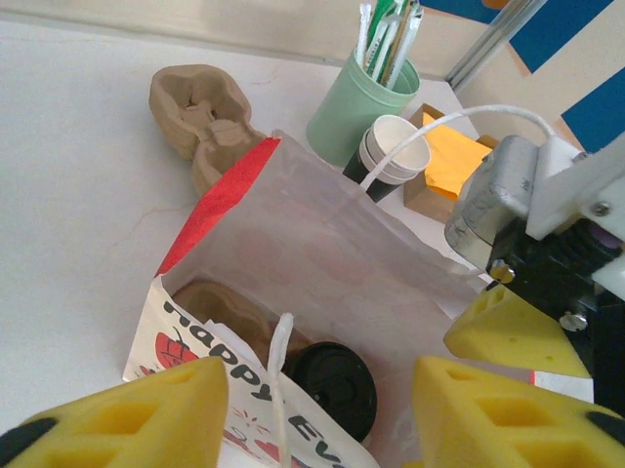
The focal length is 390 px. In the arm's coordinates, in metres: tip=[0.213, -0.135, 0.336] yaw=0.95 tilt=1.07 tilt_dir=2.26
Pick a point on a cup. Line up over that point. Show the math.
Cup: pixel (389, 131)
Going straight down, the gripper lands at: (167, 446)
Error right in the image ≈ 0.187 m
Error up in the image ≈ 0.347 m
Image right, in the arm's axes = (cos(yaw), sin(yaw)) = (cos(0.95), sin(0.95)) = (0.582, 0.813)
Image up, in the arm's axes = (-sin(yaw), cos(yaw)) = (-0.813, 0.582)
Move = error right × image right + error up × image up = 0.187 × (0.582, 0.813) + 0.347 × (-0.813, 0.582) = (-0.173, 0.354) m
Goal = tip + move = (0.213, -0.135) + (-0.173, 0.354) = (0.040, 0.219) m
Distance to move = √((-0.173)² + 0.354²) = 0.394 m
Lined up before moving (within 0.02 m)? 0.394 ≥ 0.02, so no
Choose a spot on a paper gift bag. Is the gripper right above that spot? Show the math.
Paper gift bag: pixel (285, 231)
Going straight down, the gripper lands at: (167, 446)
Error right in the image ≈ 0.040 m
Error up in the image ≈ 0.137 m
Image right, in the arm's axes = (cos(yaw), sin(yaw)) = (cos(0.95), sin(0.95)) = (0.582, 0.813)
Image up, in the arm's axes = (-sin(yaw), cos(yaw)) = (-0.813, 0.582)
Move = error right × image right + error up × image up = 0.040 × (0.582, 0.813) + 0.137 × (-0.813, 0.582) = (-0.088, 0.112) m
Goal = tip + move = (0.213, -0.135) + (-0.088, 0.112) = (0.125, -0.023) m
Distance to move = √((-0.088)² + 0.112²) = 0.142 m
Lined up (within 0.02 m)? 0.142 ≥ 0.02, so no
